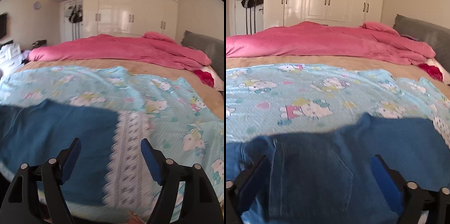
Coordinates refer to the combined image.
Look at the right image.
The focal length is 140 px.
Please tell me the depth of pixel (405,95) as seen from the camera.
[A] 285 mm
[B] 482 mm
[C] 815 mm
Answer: [B] 482 mm
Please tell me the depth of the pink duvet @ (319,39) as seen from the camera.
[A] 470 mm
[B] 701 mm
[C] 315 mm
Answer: [B] 701 mm
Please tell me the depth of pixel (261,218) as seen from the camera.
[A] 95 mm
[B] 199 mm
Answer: [A] 95 mm
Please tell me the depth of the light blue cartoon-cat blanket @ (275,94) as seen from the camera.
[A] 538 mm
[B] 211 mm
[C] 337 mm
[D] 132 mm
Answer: [C] 337 mm
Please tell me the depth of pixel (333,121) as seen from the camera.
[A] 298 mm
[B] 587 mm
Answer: [A] 298 mm
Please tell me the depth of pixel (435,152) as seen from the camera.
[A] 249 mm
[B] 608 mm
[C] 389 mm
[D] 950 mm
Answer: [A] 249 mm
